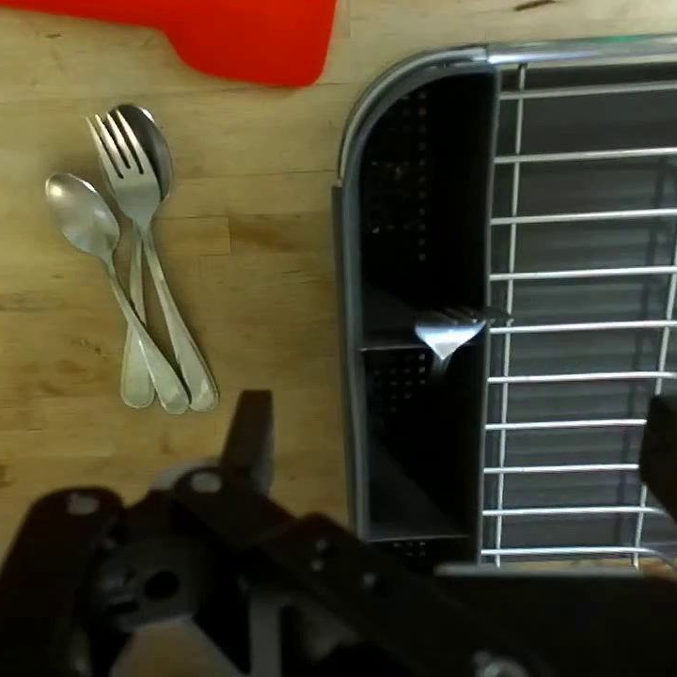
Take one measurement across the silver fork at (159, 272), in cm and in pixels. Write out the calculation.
Actual size: about 19.0 cm
Edges: (115, 115), (199, 410)
Apparent size = sqrt((199 - 115)^2 + (410 - 115)^2) = 307 px
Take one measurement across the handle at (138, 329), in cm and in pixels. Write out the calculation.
Actual size: about 10.1 cm
Edges: (108, 274), (182, 411)
Apparent size = sqrt((182 - 108)^2 + (411 - 274)^2) = 156 px
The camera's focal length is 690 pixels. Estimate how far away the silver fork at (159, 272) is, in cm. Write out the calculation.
Depth = focal length * actual size / apparent size = 690 * 19.0 / 307 = 42.7 cm
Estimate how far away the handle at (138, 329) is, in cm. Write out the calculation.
Depth = focal length * actual size / apparent size = 690 * 10.1 / 156 = 44.7 cm
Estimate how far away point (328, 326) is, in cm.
43.5
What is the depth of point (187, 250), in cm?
41.8
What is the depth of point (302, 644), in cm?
10.1
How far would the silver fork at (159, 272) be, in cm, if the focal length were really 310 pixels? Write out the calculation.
Depth = focal length * actual size / apparent size = 310 * 19.0 / 307 = 19.2 cm
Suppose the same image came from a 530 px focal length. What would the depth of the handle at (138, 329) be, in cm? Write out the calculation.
Depth = focal length * actual size / apparent size = 530 * 10.1 / 156 = 34.3 cm
